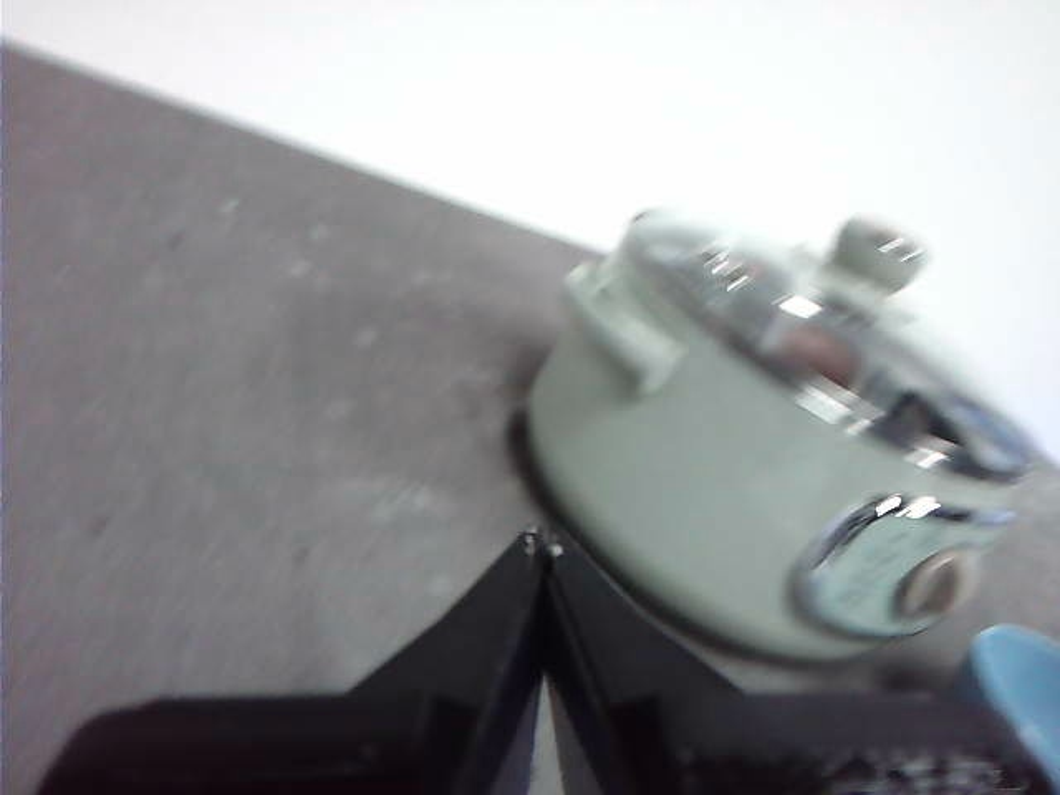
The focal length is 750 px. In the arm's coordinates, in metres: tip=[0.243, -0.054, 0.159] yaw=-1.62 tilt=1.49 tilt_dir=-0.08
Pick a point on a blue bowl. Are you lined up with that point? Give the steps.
Blue bowl: at (1019, 683)
Where the gripper would land if lowered straight down: below the picture
Gap right in the picture ≈ 0.317 m
Gap up in the picture ≈ 0.184 m
Picture right, in the arm's axes = (cos(yaw), sin(yaw)) = (cos(-1.62), sin(-1.62)) = (-0.049, -0.999)
Picture up, in the arm's axes = (-sin(yaw), cos(yaw)) = (0.999, -0.049)
Move = gap right × picture right + gap up × picture up = 0.317 × (-0.049, -0.999) + 0.184 × (0.999, -0.049) = (0.168, -0.326) m
Goal = tip + move = (0.243, -0.054) + (0.168, -0.326) = (0.411, -0.380) m
Distance to move = √(0.168² + (-0.326)²) = 0.367 m
Lined up (within 0.02 m)? 0.367 ≥ 0.02, so no
